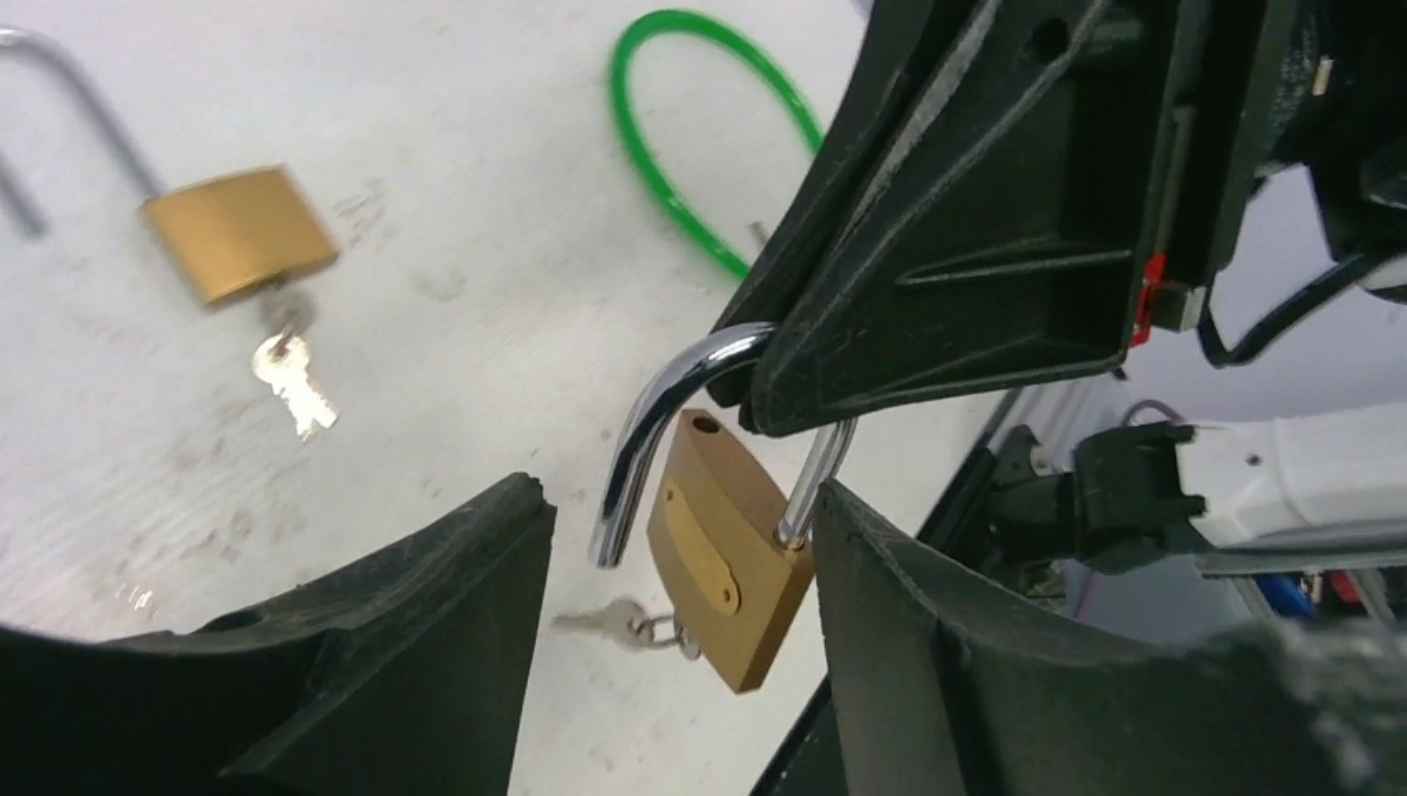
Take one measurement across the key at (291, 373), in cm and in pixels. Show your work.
Physical size ~ 4.4 cm
Opposite edges: (267, 340), (330, 426)
Size in pixels = sqrt((330 - 267)**2 + (426 - 340)**2) = 107 px
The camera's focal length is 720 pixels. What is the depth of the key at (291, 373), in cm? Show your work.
Depth = focal length * physical size / size in pixels = 720 * 4.4 / 107 = 29.6 cm
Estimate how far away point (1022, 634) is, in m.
0.07
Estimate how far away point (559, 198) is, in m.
0.41
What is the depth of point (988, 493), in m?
0.55
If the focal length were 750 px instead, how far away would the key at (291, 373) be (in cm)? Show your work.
Depth = focal length * physical size / size in pixels = 750 * 4.4 / 107 = 30.8 cm
